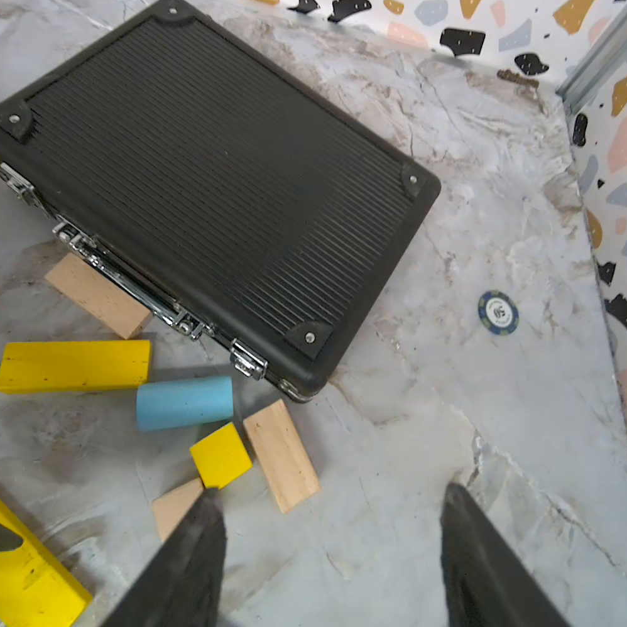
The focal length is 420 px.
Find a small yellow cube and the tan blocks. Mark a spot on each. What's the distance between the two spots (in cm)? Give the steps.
Small yellow cube: pixel (222, 453), depth ≈ 26.9 cm
Tan blocks: pixel (283, 460), depth ≈ 27.6 cm
Difference in the image plane ≈ 3.9 cm
Depth difference = 27.6 - 26.9 = 0.7 cm
Straight-line distance = √(difference in the image plane² + depth difference²) = √(3.9² + 0.7²) = 4.0 cm
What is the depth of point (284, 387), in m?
0.29
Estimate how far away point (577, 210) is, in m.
0.47
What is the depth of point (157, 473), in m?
0.28
